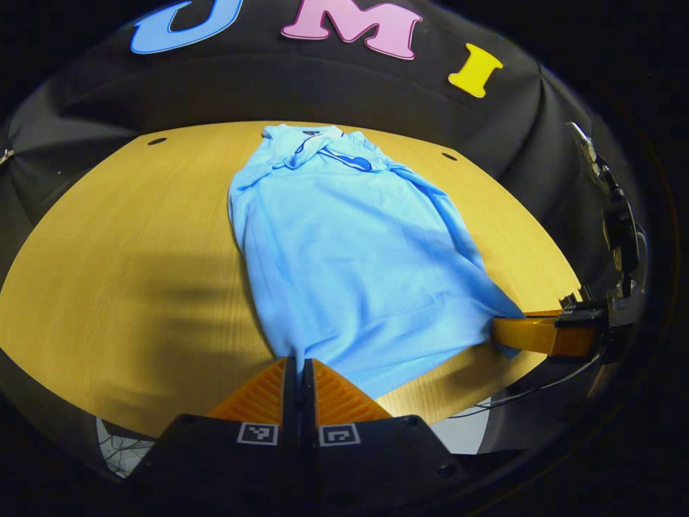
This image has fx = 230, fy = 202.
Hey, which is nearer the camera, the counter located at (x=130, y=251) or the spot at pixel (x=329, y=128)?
counter located at (x=130, y=251)
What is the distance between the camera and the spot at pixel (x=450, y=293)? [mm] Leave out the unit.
201
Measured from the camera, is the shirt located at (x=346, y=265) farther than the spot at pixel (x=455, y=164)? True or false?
false
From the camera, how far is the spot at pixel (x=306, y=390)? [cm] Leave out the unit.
9.7
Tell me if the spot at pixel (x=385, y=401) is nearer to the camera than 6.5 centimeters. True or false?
false
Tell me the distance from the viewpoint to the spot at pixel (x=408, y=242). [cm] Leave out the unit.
23.9
